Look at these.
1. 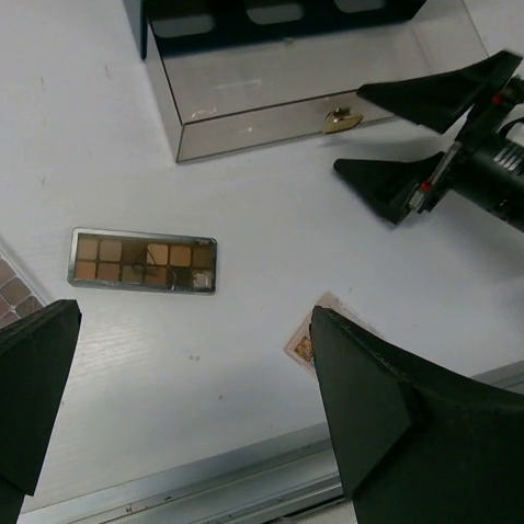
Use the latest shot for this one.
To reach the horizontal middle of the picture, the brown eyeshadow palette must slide right.
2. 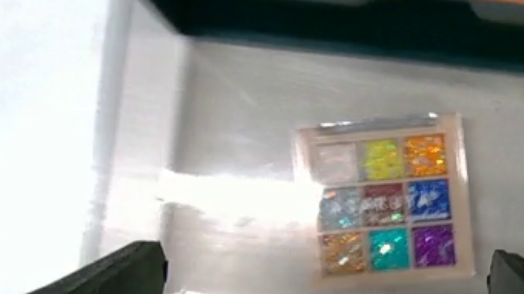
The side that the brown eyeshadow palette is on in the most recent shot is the right.
